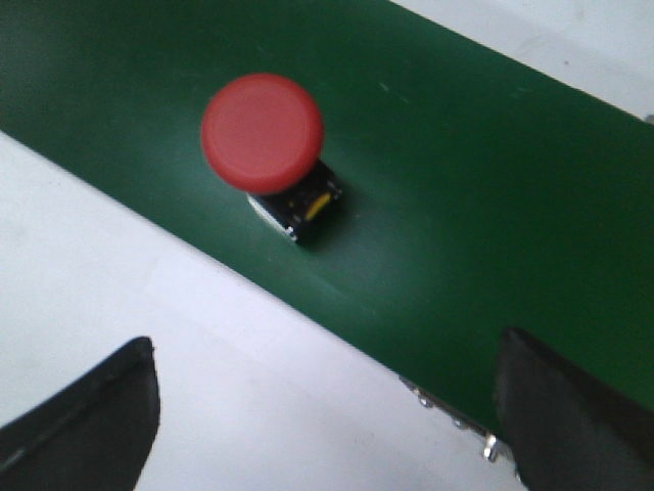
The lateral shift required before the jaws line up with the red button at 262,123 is 23 millimeters left.
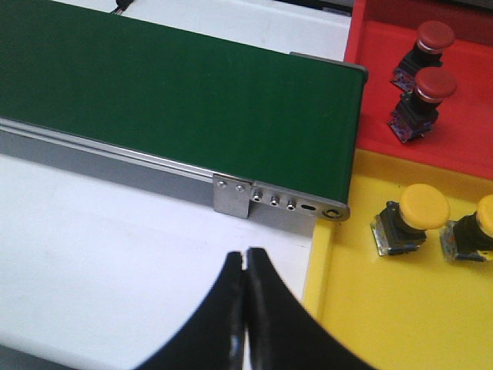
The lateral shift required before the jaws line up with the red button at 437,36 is 188 millimeters right.
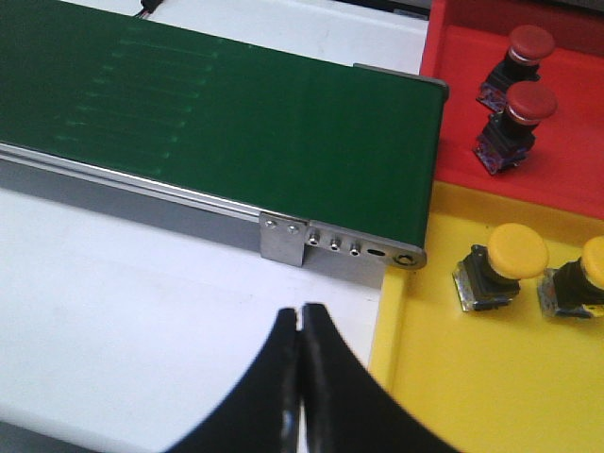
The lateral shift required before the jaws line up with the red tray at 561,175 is 228 millimeters right.
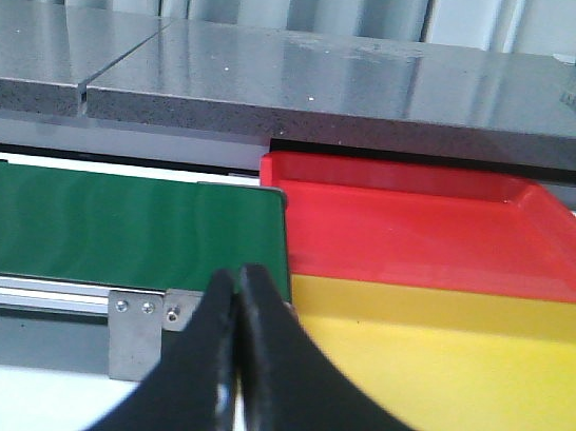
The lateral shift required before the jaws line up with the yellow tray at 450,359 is 149 millimeters right.
